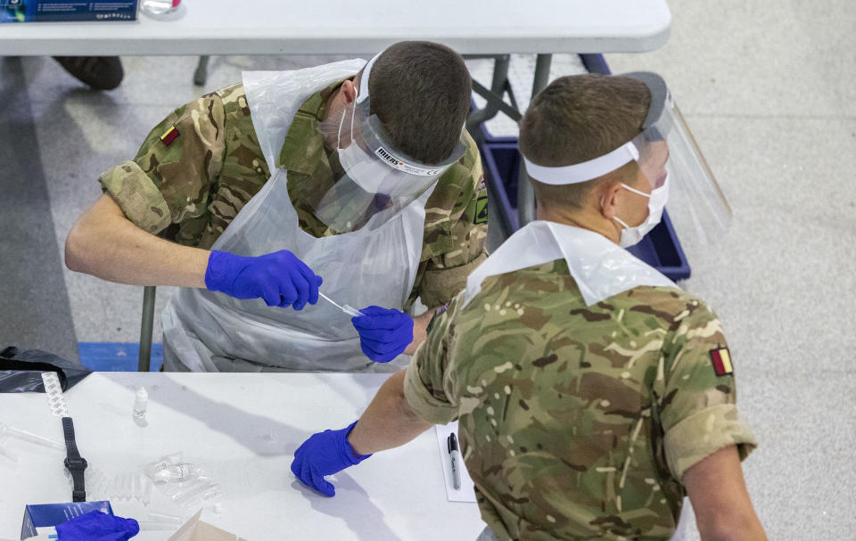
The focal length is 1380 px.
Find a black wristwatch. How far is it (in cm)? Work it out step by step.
Pixel: (74, 462)
Edges: (66, 417), (81, 501)
Span in pixels = √((81 - 66)² + (501 - 417)²) = 85 px
Actual span ≈ 14.0 cm
Depth = focal length · actual span / span in pixels = 1380 · 14.0 / 85 = 227.3 cm
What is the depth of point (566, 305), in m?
1.91
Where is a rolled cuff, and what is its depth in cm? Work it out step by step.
Pixel: (706, 437)
Edges: (666, 453), (743, 422)
Span in pixels = √((743 - 666)² + (453 - 422)²) = 83 px
Actual span ≈ 10.8 cm
Depth = focal length · actual span / span in pixels = 1380 · 10.8 / 83 = 179.6 cm
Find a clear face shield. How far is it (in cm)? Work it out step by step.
Pixel: (660, 170)
Edges: (524, 158), (729, 222)
Span in pixels = √((729 - 524)² + (222 - 158)²) = 215 px
Actual span ≈ 31.0 cm
Depth = focal length · actual span / span in pixels = 1380 · 31.0 / 215 = 199.0 cm
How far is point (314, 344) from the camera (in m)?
2.75
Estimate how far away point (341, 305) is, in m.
2.67
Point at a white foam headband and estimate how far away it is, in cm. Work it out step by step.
Pixel: (583, 167)
Edges: (532, 177), (638, 155)
Span in pixels = √((638 - 532)² + (177 - 155)²) = 108 px
Actual span ≈ 15.0 cm
Depth = focal length · actual span / span in pixels = 1380 · 15.0 / 108 = 191.7 cm
